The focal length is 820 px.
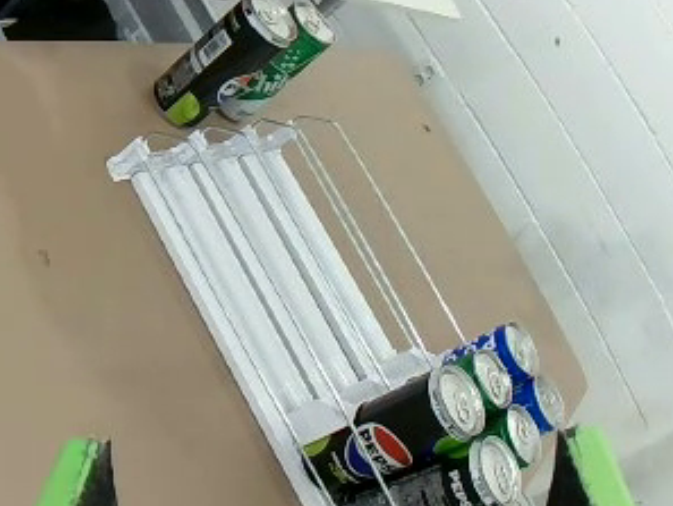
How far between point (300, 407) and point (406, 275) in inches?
11.43

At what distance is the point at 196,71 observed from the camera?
0.69 meters

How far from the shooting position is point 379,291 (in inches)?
33.34

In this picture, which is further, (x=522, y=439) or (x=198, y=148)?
(x=198, y=148)

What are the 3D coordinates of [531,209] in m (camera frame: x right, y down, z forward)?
(0.513, -0.107, 2.119)

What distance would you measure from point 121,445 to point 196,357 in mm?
107

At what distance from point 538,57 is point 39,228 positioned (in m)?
1.71

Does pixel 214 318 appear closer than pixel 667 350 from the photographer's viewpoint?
Yes

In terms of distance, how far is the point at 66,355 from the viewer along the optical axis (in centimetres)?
51.1

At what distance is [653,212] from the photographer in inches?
76.98

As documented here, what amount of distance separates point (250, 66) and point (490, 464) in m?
0.38

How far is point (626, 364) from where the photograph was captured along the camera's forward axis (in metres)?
2.08

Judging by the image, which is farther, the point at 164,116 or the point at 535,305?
the point at 535,305

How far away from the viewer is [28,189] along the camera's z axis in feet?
1.80

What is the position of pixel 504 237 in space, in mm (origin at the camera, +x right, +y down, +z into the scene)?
(245, -21, 1181)

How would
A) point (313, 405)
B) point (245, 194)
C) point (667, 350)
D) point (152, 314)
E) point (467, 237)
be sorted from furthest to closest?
1. point (667, 350)
2. point (467, 237)
3. point (245, 194)
4. point (313, 405)
5. point (152, 314)

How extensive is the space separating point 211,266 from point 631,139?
1.57 meters

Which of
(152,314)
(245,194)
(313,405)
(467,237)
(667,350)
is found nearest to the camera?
(152,314)

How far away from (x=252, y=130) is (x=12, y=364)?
0.37 metres

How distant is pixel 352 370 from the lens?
741mm

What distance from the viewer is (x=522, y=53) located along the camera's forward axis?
2.03 m

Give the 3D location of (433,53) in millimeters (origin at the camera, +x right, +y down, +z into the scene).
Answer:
(269, -528, 2156)

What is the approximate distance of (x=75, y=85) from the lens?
0.64 metres
